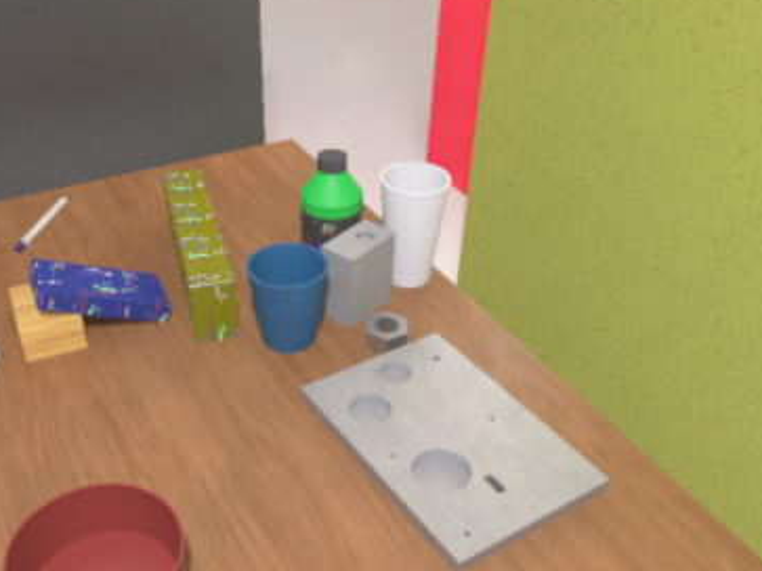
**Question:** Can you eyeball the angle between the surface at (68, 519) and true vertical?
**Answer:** ~7°

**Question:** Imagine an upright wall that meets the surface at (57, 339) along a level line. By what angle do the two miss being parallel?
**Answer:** ~1°

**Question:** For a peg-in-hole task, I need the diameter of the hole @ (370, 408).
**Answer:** ~0.036 m

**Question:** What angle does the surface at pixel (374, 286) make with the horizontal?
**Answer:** ~90°

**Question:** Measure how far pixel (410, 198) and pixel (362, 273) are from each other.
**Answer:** ~0.085 m

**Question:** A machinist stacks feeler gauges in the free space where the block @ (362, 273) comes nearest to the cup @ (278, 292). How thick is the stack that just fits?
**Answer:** ~0.011 m

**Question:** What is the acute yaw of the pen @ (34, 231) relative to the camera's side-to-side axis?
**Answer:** ~81°

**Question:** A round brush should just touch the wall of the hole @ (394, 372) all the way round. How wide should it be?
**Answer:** ~0.029 m

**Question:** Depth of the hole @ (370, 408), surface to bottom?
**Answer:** ~0.011 m

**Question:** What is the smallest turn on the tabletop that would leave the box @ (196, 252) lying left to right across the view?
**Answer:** ~72°

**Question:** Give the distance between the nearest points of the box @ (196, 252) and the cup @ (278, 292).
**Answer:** ~0.013 m

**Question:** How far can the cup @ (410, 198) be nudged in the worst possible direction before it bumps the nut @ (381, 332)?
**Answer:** ~0.071 m

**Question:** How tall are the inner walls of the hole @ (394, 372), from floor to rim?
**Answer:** ~0.009 m

